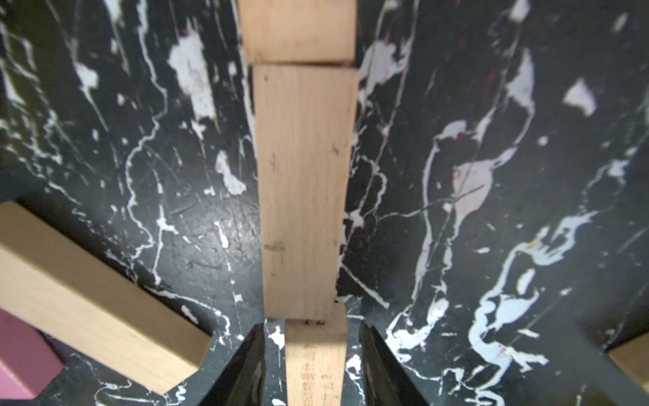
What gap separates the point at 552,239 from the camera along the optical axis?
84mm

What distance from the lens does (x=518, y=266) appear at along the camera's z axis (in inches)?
3.53

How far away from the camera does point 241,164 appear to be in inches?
2.95

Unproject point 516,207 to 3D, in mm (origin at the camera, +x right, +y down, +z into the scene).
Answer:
(71, 1, 80)

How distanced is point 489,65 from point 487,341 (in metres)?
0.111

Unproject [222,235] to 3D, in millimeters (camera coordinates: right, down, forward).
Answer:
(-35, 11, 86)

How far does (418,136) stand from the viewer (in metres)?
0.070

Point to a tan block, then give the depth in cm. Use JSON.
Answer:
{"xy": [314, 369], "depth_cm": 8.8}

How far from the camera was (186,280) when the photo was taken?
0.095 meters

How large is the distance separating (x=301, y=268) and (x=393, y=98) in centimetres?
5.5

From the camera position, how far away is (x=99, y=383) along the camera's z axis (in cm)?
12.5

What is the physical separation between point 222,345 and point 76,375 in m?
0.088

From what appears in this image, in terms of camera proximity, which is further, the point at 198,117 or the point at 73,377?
the point at 73,377

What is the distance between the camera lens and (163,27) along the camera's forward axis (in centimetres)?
6.0

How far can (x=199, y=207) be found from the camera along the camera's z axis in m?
0.082

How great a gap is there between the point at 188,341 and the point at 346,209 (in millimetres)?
88

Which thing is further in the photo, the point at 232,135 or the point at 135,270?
the point at 135,270

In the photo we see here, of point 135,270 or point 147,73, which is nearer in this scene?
point 147,73
